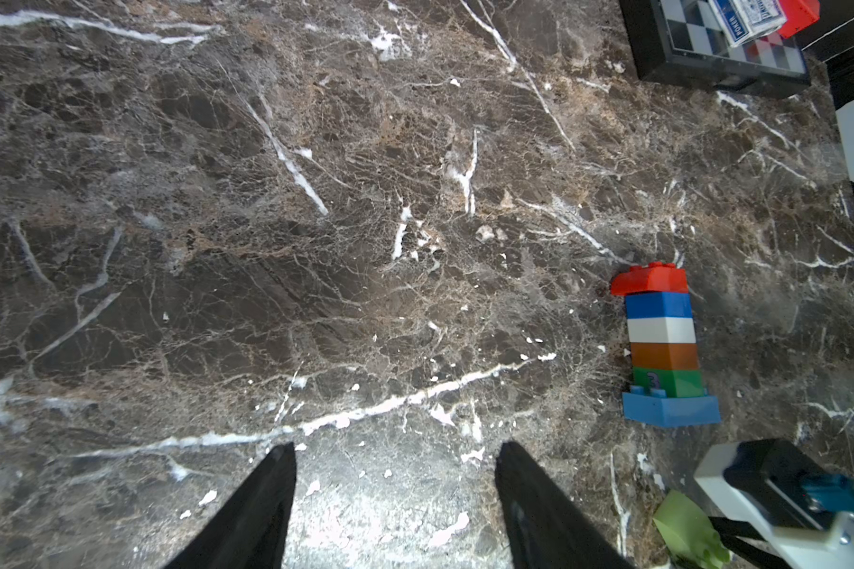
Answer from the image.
Operator: left or right of the jaws: the blue brick @ (x=657, y=409)
Robot: Easy: right.
Operator: If the hand keeps moving straight where it points, how far until the fingertips are level with the green brick @ (x=682, y=384)? Give it in m.
Robot: That'd be 0.122 metres.
Operator: Is the gripper going to be short of the blue brick @ (x=657, y=409) even after moving 0.27 metres in the direction it points?
Robot: No
Operator: Give the lateral move that would center the gripper on the green brick @ (x=682, y=384). Give it in m.
Robot: 0.225 metres to the right or so.
